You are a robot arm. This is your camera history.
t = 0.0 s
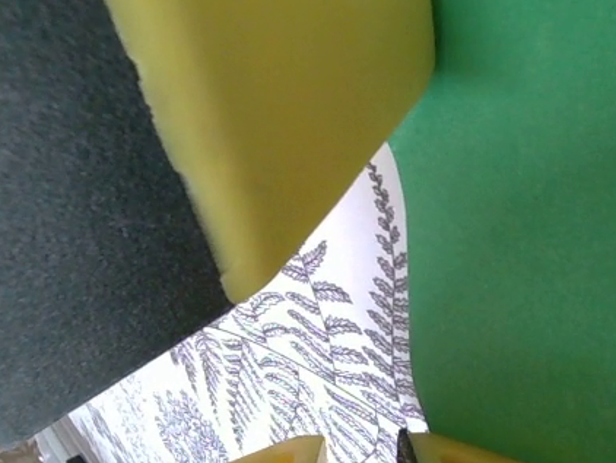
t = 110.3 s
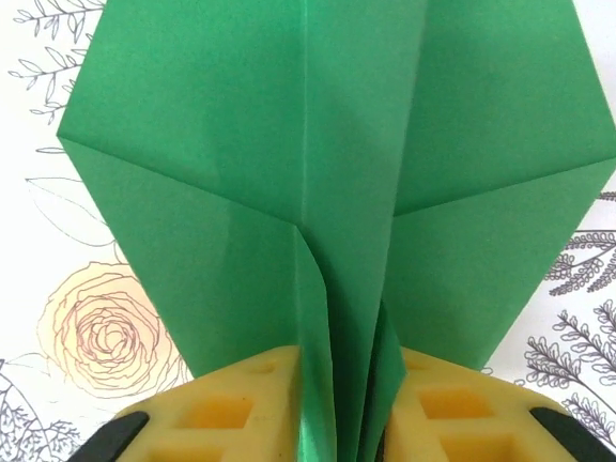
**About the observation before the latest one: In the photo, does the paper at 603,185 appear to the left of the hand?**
no

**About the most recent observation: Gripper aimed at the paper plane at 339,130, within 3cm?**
no

